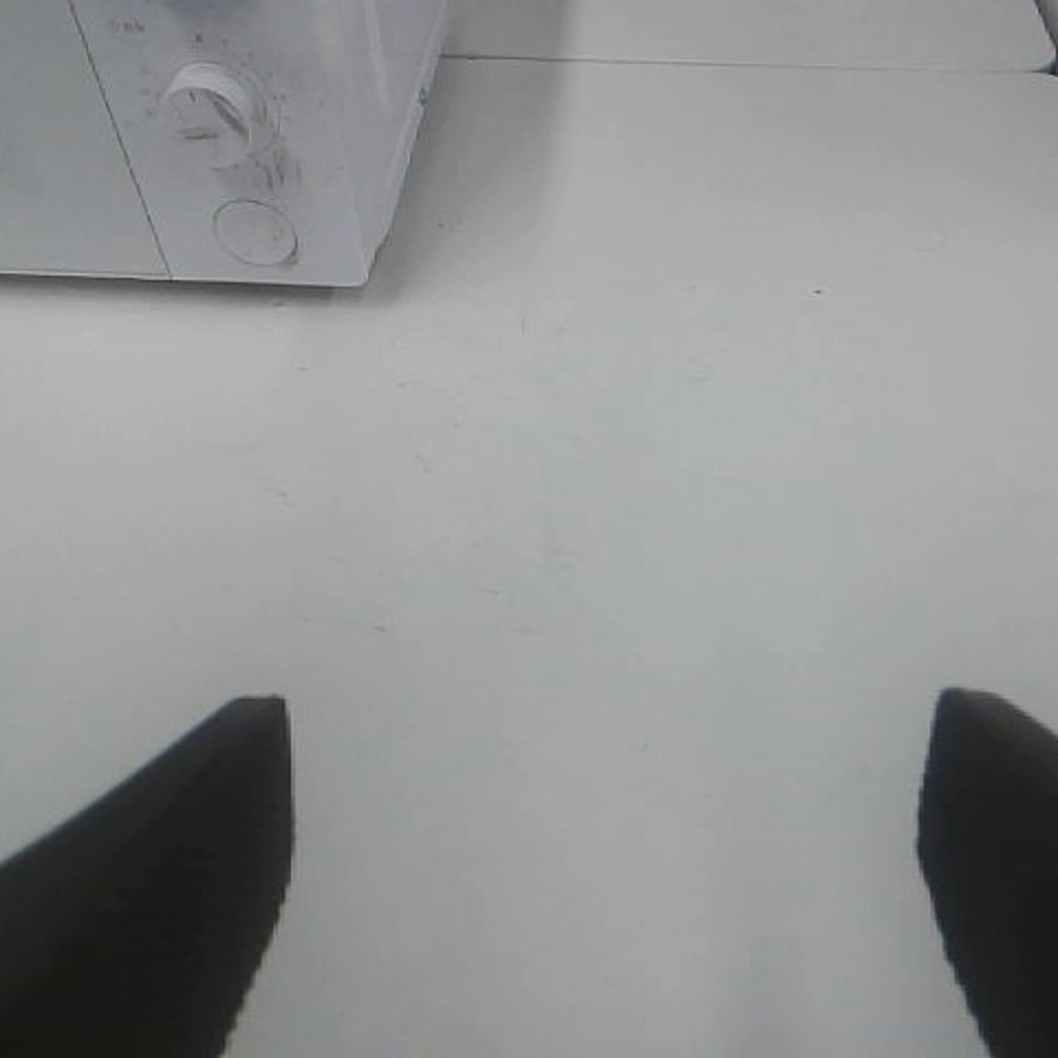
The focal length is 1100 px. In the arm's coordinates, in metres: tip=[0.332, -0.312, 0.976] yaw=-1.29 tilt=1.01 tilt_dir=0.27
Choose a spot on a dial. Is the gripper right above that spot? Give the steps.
Dial: at (214, 104)
Going straight down, the gripper lands: below the image
Error right in the image ≈ -0.145 m
Error up in the image ≈ 0.335 m
Image right, in the arm's axes = (cos(yaw), sin(yaw)) = (cos(-1.29), sin(-1.29)) = (0.277, -0.961)
Image up, in the arm's axes = (-sin(yaw), cos(yaw)) = (0.961, 0.277)
Move = error right * image right + error up * image up = -0.145 * (0.277, -0.961) + 0.335 * (0.961, 0.277) = (0.282, 0.232) m
Goal = tip + move = (0.332, -0.312) + (0.282, 0.232) = (0.614, -0.080) m
Length of the move = sqrt(0.282^2 + 0.232^2) = 0.365 m
Lined up (within 0.02 m)? 0.365 >= 0.02, so no
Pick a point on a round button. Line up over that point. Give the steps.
Round button: at (252, 230)
Going straight down, the gripper lands: below the image
Error right in the image ≈ -0.150 m
Error up in the image ≈ 0.347 m
Image right, in the arm's axes = (cos(yaw), sin(yaw)) = (cos(-1.29), sin(-1.29)) = (0.277, -0.961)
Image up, in the arm's axes = (-sin(yaw), cos(yaw)) = (0.961, 0.277)
Move = error right * image right + error up * image up = -0.150 * (0.277, -0.961) + 0.347 * (0.961, 0.277) = (0.292, 0.240) m
Goal = tip + move = (0.332, -0.312) + (0.292, 0.240) = (0.624, -0.072) m
Length of the move = sqrt(0.292^2 + 0.240^2) = 0.378 m
Lined up before the move (within 0.02 m)? 0.378 >= 0.02, so no
